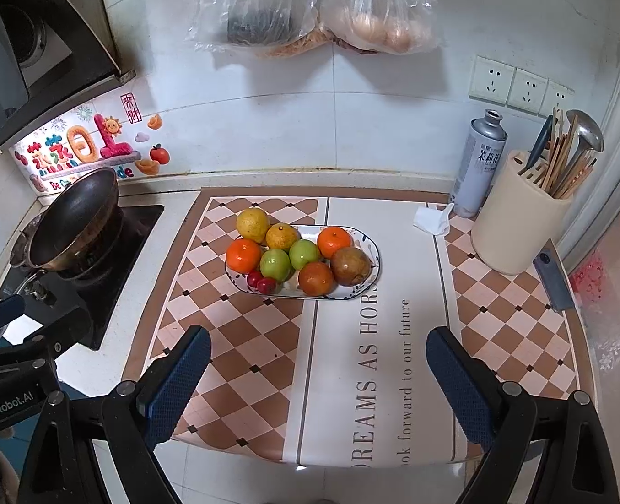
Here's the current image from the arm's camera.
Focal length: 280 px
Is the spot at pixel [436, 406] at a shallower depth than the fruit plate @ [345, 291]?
yes

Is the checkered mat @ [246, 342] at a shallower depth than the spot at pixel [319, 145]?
yes

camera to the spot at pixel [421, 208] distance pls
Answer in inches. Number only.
22.3

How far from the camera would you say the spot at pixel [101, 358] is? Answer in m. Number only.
0.408

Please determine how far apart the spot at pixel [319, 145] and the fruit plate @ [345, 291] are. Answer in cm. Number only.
31.2

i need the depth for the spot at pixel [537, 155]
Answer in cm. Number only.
33.8

